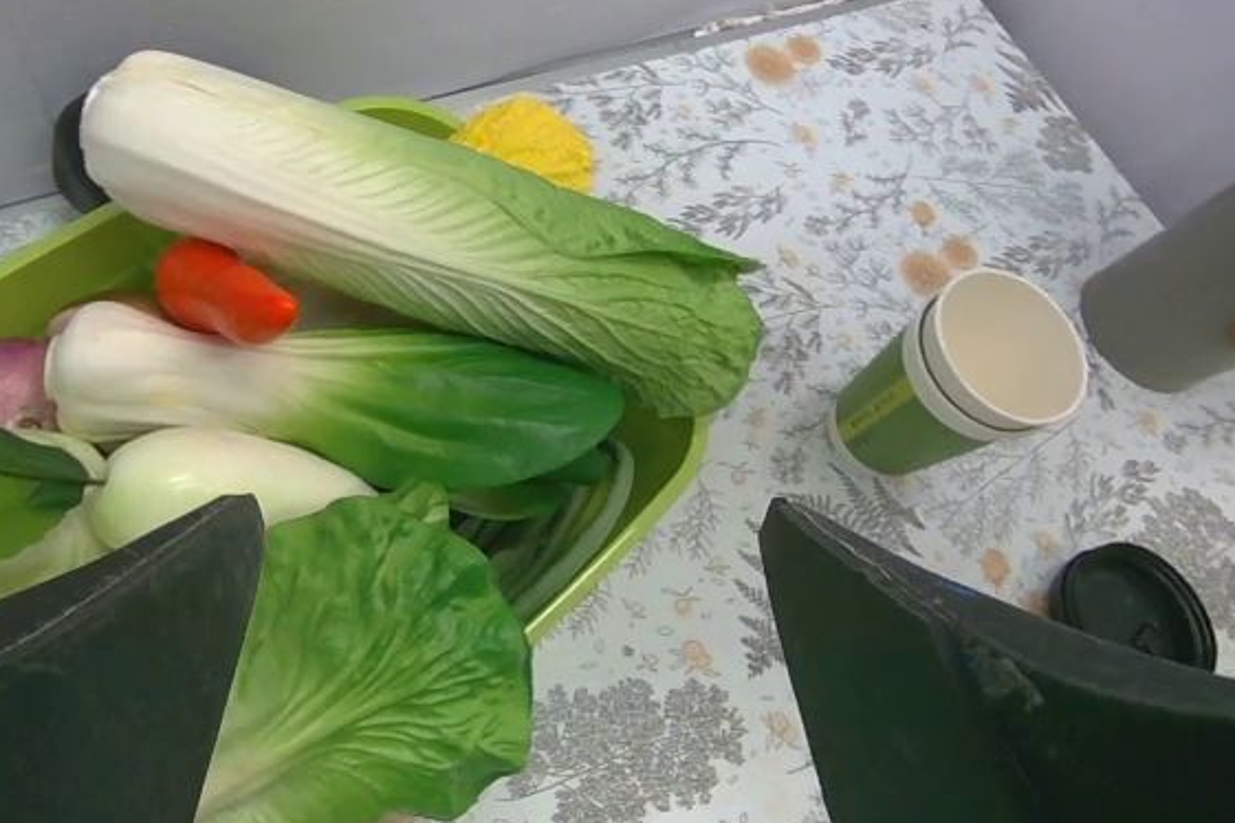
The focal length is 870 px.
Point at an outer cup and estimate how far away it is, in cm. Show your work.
Pixel: (985, 368)
Edge pixels: (887, 471), (1054, 305)
Span in pixels = √((1054 − 887)² + (471 − 305)²) = 235 px
Physical span ≈ 12.7 cm
Distance = focal length × physical span ÷ span in pixels = 870 × 12.7 ÷ 235 = 47.0 cm
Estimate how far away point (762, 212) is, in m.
0.603
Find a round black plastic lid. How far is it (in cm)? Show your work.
Pixel: (1117, 593)
Edge pixels: (1061, 572), (1209, 623)
Span in pixels = √((1209 − 1061)² + (623 − 572)²) = 157 px
Physical span ≈ 9.3 cm
Distance = focal length × physical span ÷ span in pixels = 870 × 9.3 ÷ 157 = 51.5 cm
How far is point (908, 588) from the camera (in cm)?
10.1
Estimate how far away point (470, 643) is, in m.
0.296
